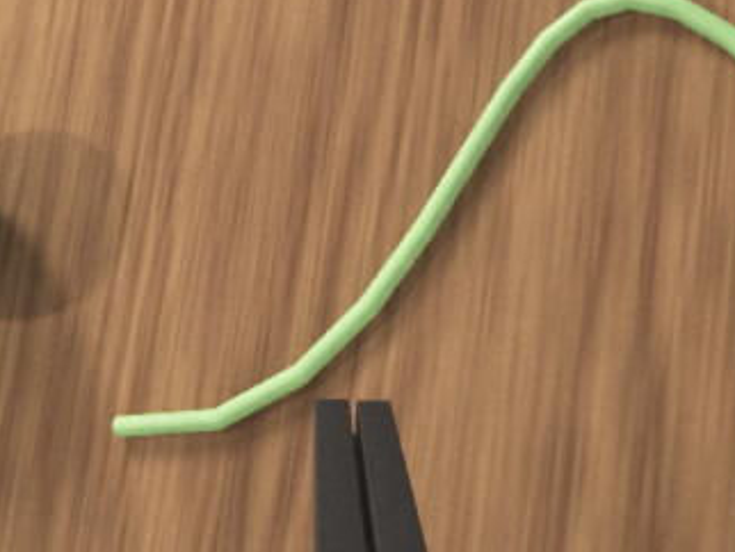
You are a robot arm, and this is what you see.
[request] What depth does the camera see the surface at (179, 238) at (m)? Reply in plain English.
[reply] In camera coordinates, the surface at (179, 238) has a depth of 0.328 m.
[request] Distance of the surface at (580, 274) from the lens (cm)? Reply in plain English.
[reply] The surface at (580, 274) lies at roughly 29.2 cm from the camera.
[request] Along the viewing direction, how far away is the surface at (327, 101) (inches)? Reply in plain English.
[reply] The surface at (327, 101) has a depth from the camera of 12.5 in.
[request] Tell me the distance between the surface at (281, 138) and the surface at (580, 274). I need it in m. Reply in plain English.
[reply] As the crow flies, the surface at (281, 138) to the surface at (580, 274) is 0.092 m.
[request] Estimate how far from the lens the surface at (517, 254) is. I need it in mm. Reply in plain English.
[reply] The surface at (517, 254) is at a depth of 297 mm.
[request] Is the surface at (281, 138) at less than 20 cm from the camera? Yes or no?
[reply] No
